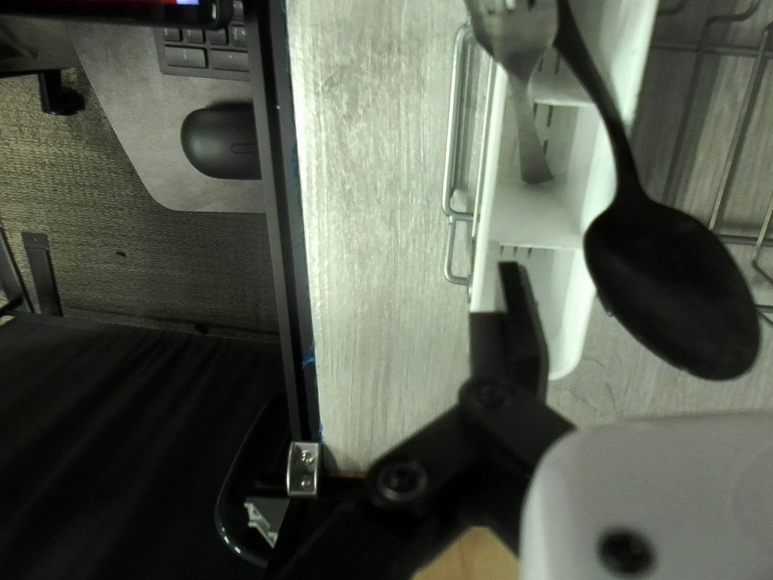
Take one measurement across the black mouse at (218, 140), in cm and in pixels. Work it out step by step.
True size ≈ 6.3 cm
Edge pixels: (216, 104), (222, 178)
Apparent size = √((222 − 216)² + (178 − 104)²) = 74 px
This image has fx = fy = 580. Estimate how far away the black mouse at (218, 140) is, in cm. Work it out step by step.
Depth = focal length × true size ÷ apparent size = 580 × 6.3 ÷ 74 = 49.4 cm
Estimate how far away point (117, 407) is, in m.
1.073
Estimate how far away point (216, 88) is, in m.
0.497
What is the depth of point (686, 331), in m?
0.142
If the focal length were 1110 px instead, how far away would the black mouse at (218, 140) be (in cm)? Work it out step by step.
Depth = focal length × true size ÷ apparent size = 1110 × 6.3 ÷ 74 = 94.5 cm
